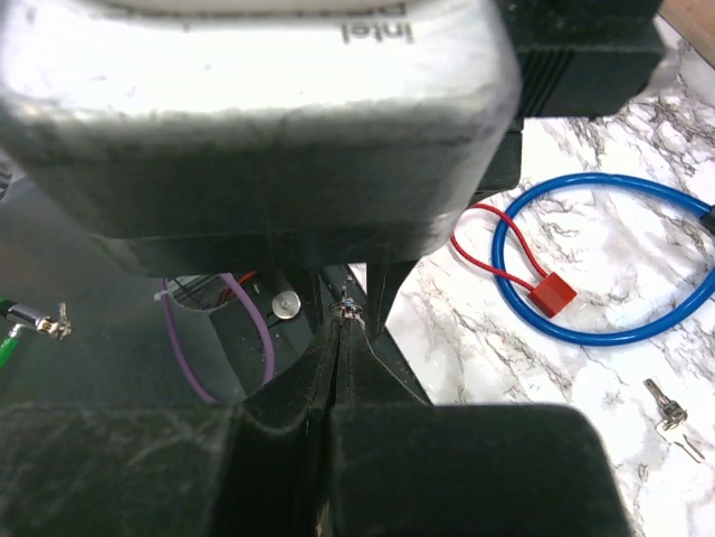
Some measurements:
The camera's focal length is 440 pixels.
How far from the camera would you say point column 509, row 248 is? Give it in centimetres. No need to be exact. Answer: Depth: 45 centimetres.
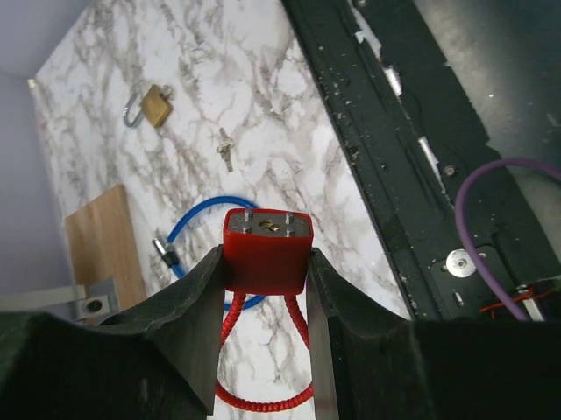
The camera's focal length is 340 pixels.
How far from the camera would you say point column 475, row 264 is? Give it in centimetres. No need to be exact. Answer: Depth: 35 centimetres.
